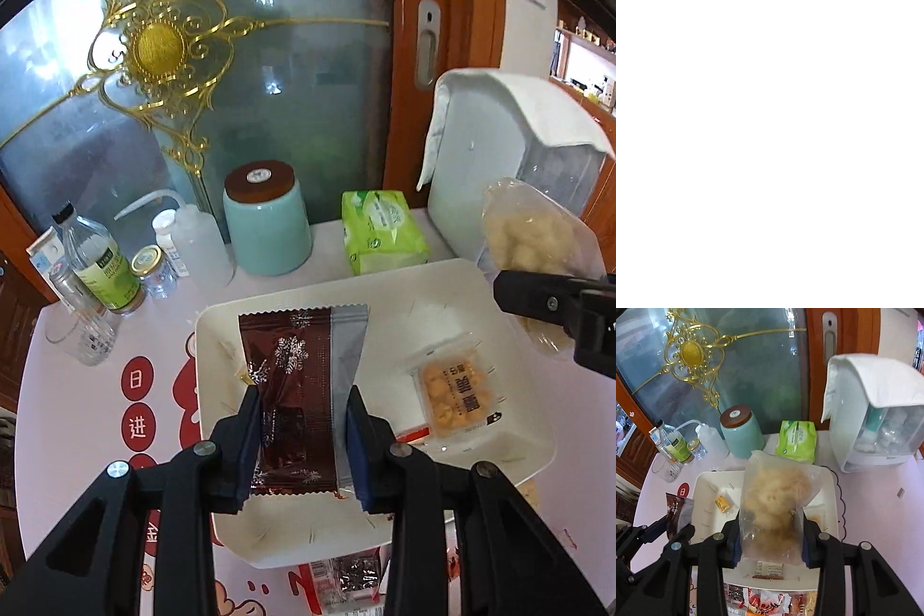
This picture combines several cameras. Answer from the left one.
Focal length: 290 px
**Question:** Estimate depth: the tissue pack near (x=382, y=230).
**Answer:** Estimated at 35.0 cm.

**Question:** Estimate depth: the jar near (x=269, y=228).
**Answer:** Estimated at 33.9 cm.

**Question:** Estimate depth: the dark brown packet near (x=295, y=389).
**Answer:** Estimated at 10.5 cm.

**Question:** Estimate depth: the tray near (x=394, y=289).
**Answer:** Estimated at 31.5 cm.

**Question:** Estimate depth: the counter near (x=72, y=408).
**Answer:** Estimated at 30.3 cm.

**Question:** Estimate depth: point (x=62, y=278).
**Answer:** Estimated at 30.9 cm.

